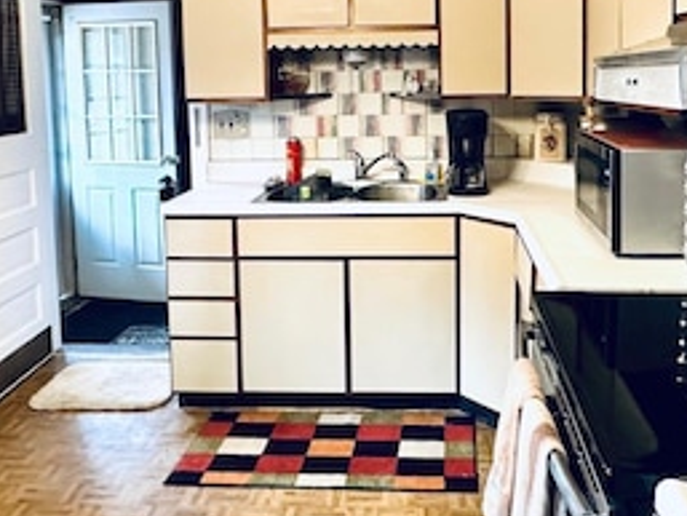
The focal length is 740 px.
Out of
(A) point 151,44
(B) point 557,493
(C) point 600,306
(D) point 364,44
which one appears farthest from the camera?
(A) point 151,44

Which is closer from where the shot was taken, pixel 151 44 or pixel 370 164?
pixel 370 164

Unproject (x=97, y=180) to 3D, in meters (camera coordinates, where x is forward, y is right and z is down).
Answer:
(4.65, -1.49, -0.52)

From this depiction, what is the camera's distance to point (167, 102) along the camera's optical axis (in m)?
4.41

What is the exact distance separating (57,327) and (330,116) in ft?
5.71

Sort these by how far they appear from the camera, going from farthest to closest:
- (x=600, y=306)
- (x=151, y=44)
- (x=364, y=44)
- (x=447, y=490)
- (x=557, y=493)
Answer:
(x=151, y=44) > (x=364, y=44) > (x=447, y=490) > (x=600, y=306) > (x=557, y=493)

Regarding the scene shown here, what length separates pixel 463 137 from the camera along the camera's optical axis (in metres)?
2.96

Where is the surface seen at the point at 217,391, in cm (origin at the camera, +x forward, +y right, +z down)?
(319, -49, 51)

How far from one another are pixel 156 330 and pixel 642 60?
11.5 ft

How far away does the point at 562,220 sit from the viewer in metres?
2.47

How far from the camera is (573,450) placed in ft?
3.92

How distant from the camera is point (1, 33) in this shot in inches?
127

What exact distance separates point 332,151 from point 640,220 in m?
1.74

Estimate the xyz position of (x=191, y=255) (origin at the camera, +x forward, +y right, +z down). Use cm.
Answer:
(303, -59, -4)

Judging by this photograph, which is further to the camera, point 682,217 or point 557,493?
point 682,217

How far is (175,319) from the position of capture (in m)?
3.13

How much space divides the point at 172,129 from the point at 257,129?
1.15 metres

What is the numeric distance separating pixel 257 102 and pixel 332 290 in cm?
93

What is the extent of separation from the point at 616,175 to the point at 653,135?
356 millimetres

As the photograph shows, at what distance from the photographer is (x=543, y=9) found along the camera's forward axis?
107 inches

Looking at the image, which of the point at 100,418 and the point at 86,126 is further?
the point at 86,126

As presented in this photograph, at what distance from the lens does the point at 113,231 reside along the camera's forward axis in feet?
15.3

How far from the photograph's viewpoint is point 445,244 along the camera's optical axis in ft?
9.45
